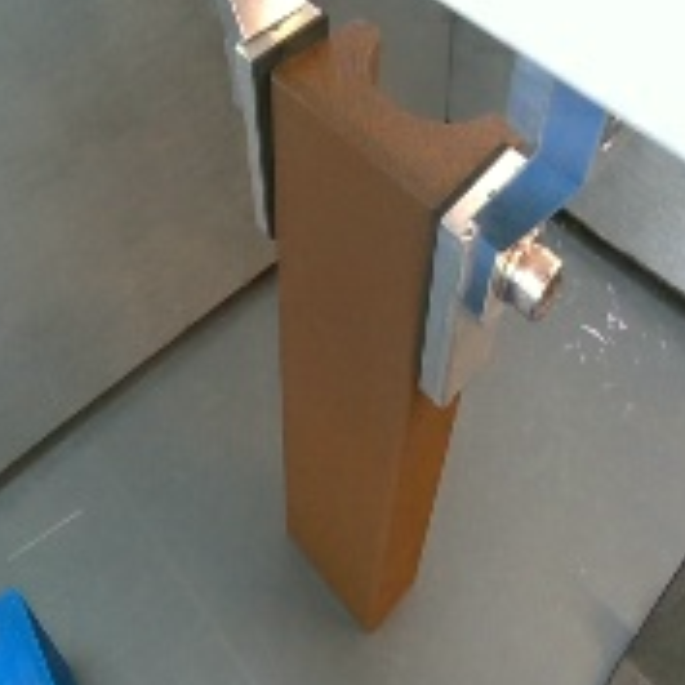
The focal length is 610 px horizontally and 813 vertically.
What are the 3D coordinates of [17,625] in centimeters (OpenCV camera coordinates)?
(-9.3, 6.1, 16.8)

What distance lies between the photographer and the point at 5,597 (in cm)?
17.1

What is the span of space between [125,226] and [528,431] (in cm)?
19.3

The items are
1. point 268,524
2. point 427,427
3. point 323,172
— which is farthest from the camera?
point 268,524

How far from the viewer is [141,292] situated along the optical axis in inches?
10.74

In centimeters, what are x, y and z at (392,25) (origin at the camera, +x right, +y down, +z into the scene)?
(2.9, -13.6, 35.4)

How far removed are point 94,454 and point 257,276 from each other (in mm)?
105

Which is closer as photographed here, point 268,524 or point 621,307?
point 268,524

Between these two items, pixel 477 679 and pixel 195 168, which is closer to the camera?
pixel 477 679

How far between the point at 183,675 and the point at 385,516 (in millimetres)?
95

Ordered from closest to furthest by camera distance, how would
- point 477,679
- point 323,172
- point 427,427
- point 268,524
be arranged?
point 323,172
point 427,427
point 477,679
point 268,524

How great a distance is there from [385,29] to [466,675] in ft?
0.864

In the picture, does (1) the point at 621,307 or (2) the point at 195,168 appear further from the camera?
(1) the point at 621,307

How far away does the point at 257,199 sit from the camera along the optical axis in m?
0.149

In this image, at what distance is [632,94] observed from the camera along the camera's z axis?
0.073 metres

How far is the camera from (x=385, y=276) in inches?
4.97

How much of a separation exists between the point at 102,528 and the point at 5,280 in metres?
0.085

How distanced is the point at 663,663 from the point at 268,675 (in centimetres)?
14.0

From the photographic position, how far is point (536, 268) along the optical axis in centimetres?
10.7

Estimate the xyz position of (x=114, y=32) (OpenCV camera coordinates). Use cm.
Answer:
(-10.0, -10.1, 26.8)

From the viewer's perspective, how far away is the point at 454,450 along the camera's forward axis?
0.265 metres

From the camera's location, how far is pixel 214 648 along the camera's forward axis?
0.216 meters

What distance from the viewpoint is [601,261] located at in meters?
0.333
